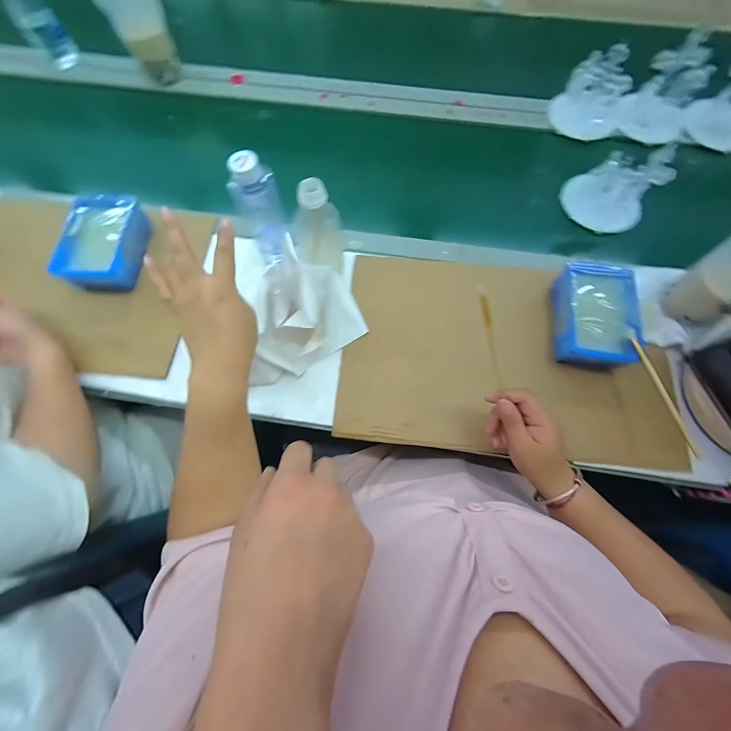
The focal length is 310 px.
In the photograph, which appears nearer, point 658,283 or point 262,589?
point 262,589

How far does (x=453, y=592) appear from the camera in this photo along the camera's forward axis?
0.221 metres

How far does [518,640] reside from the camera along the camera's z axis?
196 millimetres

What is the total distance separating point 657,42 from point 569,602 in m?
0.880

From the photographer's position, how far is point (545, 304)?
491 mm

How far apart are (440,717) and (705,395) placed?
519mm

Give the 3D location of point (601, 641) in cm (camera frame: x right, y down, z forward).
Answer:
(14.7, 17.3, 19.5)

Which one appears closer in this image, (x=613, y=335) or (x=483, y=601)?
(x=483, y=601)

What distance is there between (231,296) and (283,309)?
4.99 inches

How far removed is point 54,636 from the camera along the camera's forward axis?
21.6cm

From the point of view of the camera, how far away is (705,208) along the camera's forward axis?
0.493 metres

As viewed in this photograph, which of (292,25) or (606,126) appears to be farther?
(292,25)

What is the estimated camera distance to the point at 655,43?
1.796ft

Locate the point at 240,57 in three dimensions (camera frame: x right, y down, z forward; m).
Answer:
(-0.364, -0.896, 0.909)

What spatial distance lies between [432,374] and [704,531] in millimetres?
752

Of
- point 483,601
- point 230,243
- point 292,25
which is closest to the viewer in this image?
point 483,601

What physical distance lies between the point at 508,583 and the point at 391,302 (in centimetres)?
36.4

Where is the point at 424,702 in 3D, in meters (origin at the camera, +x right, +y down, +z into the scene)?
(0.031, 0.176, 0.163)

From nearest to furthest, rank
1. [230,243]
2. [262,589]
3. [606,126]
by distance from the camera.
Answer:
[262,589] → [230,243] → [606,126]

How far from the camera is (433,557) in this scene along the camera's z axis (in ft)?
0.818

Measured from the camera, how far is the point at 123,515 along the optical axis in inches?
17.69

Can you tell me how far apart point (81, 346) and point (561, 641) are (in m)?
0.625

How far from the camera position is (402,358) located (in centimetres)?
48.3
